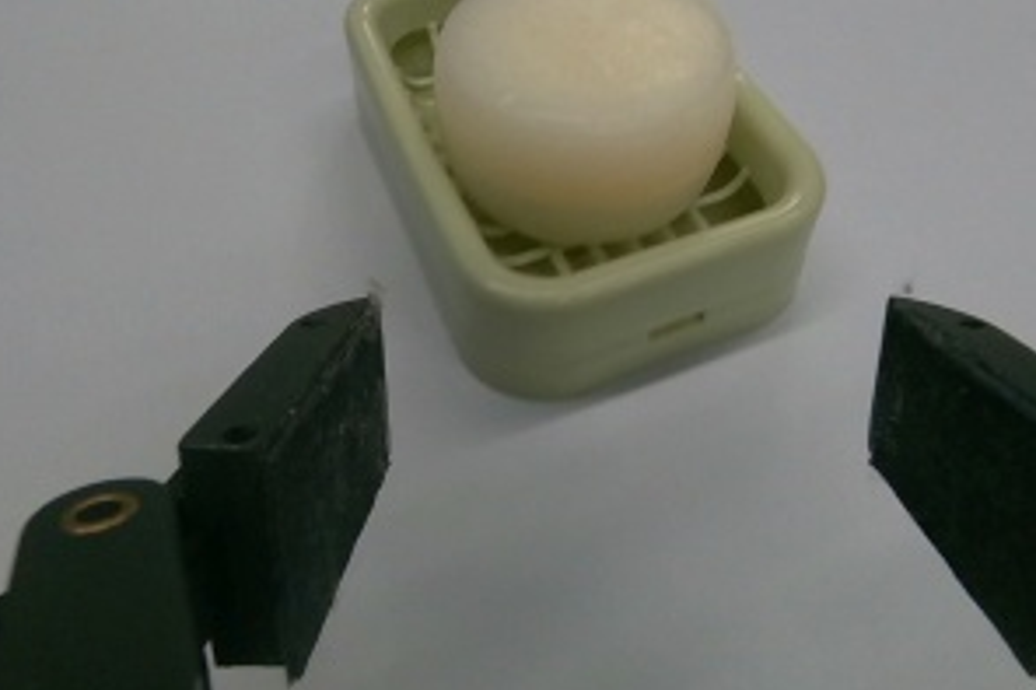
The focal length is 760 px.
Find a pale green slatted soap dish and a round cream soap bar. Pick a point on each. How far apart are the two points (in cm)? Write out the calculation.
Pale green slatted soap dish: pixel (631, 313), depth ~ 15.3 cm
Round cream soap bar: pixel (586, 92), depth ~ 15.2 cm
Difference in the image plane ~ 4.5 cm
Depth difference = 15.3 - 15.2 = 0.1 cm
Straight-line distance = sqrt(difference in the image plane**2 + depth difference**2) = sqrt(4.5**2 + 0.1**2) = 4.5 cm
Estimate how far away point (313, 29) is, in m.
0.25
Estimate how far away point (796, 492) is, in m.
0.15
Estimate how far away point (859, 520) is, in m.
0.15
